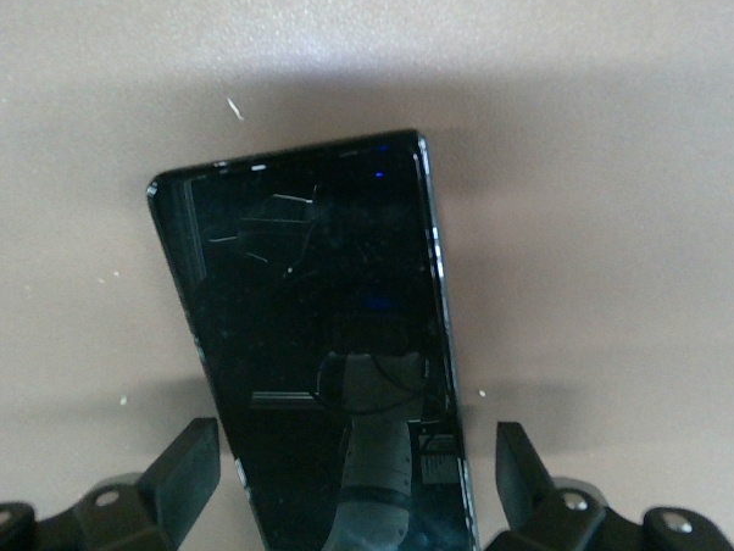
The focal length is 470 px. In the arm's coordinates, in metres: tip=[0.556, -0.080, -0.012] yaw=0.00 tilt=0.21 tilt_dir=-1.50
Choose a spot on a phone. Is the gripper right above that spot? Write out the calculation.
Phone: at (305, 251)
Where the gripper would land: (362, 432)
Gap right in the image: about -0.012 m
Gap up in the image: about 0.072 m
Image right, in the arm's axes = (cos(yaw), sin(yaw)) = (cos(0.00), sin(0.00)) = (1.000, 0.000)
Image up, in the arm's axes = (-sin(yaw), cos(yaw)) = (0.000, 1.000)
Move = gap right * image right + gap up * image up = -0.012 * (1.000, 0.000) + 0.072 * (0.000, 1.000) = (-0.012, 0.072) m
Target = tip + move = (0.556, -0.080) + (-0.012, 0.072) = (0.544, -0.008) m
Length of the move = sqrt((-0.012)^2 + 0.072^2) = 0.073 m
Lined up (within 0.02 m)? 0.073 >= 0.02, so no
